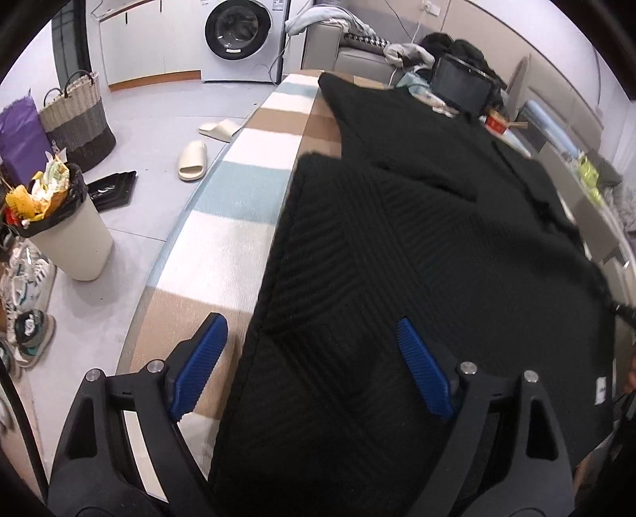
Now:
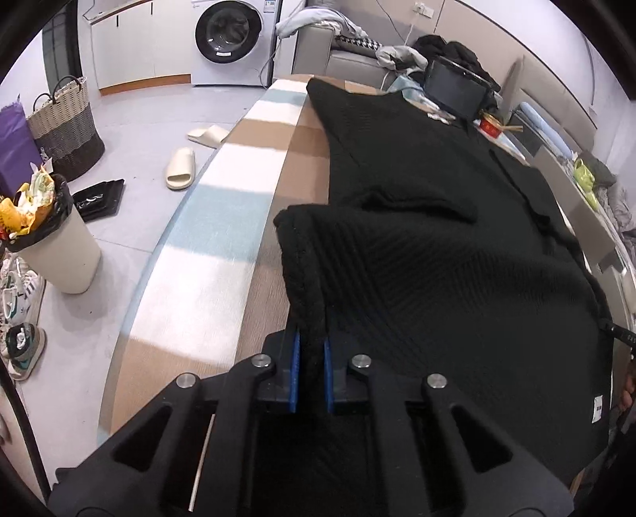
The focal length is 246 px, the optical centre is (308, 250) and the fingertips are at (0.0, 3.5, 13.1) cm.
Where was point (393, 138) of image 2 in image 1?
[399, 126]
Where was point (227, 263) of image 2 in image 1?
[251, 224]
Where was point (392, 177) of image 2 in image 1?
[398, 158]
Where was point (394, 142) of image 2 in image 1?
[400, 130]
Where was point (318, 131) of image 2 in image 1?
[330, 119]
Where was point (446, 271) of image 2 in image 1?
[452, 228]
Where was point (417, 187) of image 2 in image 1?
[420, 165]
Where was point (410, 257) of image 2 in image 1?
[421, 210]
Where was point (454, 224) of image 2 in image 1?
[456, 197]
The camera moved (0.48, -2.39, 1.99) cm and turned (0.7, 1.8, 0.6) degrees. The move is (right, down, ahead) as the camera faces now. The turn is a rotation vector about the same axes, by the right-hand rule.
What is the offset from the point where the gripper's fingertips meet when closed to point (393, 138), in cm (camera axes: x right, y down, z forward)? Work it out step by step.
In image 1: (399, 126)
Lens distortion: too large to triangulate
Depth: about 26.0 cm
Right of the camera: about 10.2 cm
Down from the camera: about -13.3 cm
From the fingertips = (right, down, depth) - fingertips = (10.2, -13.3, 26.0) - (0.0, 3.5, 13.1) = (10.2, -16.8, 12.9) cm
If I closed now, would that point be between the fingertips? no
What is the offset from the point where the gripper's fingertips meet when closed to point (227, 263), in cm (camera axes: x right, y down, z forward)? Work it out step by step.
In image 1: (251, 224)
Lens distortion: small
Corrected for the turn = (251, 224) rotated by (-0.7, -1.8, -0.6) degrees = (243, 227)
Parallax in y = 227 - 263 = -36 px
Pixels from centre = 227 - 250 = -23 px
Depth = (focal length * move down - pixels from centre * move ahead) / parallax = (246 * (-2.39) - (-23) * 1.99) / (-36) = (-587.94 - (-45.77)) / (-36) = -542.17 / (-36) = 15.1 cm
Right of the camera = (x - centre x) * depth / focal length = (227 - 308) * 15.1 / 246 = -5.0 cm
Down from the camera = (y - centre y) * depth / focal length = (263 - 250) * 15.1 / 246 = 0.8 cm
From the fingertips = (right, down, depth) - fingertips = (-5.0, 0.8, 15.1) - (0.0, 3.5, 13.1) = (-5.0, -2.7, 2.0) cm
If I closed now, would that point be between the fingertips? no
